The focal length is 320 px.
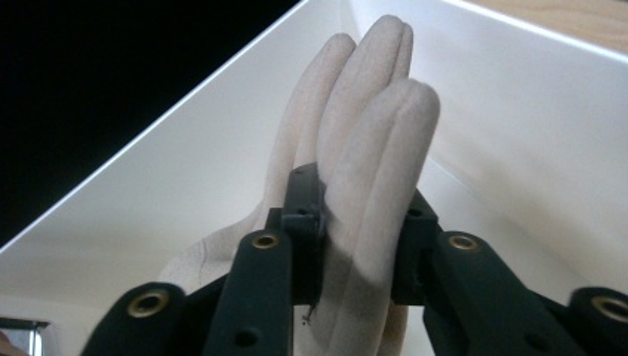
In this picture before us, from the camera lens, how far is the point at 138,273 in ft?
0.797

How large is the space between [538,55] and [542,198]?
0.088 metres

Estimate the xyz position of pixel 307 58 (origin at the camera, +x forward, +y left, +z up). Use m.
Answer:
(0.207, 0.004, 0.077)

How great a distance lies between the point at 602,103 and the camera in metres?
0.106

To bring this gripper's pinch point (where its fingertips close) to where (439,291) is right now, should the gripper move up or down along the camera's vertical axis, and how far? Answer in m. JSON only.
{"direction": "down", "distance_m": 0.017}

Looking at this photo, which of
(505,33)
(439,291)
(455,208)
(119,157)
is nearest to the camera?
(439,291)

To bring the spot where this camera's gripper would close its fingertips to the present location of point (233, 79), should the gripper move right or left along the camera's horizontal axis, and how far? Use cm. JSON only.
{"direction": "left", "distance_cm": 5.6}

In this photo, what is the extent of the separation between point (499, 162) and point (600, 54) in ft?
0.298

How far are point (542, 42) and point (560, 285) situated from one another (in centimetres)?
15.1

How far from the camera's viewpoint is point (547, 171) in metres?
0.152

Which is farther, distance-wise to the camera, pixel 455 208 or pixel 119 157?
pixel 455 208

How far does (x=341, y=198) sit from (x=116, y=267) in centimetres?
21.7

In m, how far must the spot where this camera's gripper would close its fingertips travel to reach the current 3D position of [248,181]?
0.145

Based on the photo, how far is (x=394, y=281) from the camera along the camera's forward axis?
0.263 feet

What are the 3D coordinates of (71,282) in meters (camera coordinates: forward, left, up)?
(0.216, 0.163, -0.071)

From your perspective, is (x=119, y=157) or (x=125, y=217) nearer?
(x=119, y=157)

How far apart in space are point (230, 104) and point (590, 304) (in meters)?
0.187

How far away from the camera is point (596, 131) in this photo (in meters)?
0.115

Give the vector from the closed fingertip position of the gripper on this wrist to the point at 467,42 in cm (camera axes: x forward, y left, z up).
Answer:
(2.7, -5.8, 6.5)

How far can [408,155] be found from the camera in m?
0.080

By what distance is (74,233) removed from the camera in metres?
0.196

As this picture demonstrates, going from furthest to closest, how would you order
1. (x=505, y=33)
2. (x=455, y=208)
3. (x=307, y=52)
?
(x=455, y=208) → (x=307, y=52) → (x=505, y=33)

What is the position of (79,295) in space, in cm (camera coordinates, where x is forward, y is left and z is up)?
(22.6, 16.6, -8.4)

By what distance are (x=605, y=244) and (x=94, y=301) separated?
320 millimetres

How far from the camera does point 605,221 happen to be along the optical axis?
143 mm

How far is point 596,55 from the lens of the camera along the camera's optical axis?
3.84 inches

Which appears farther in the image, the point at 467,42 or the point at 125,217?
the point at 125,217
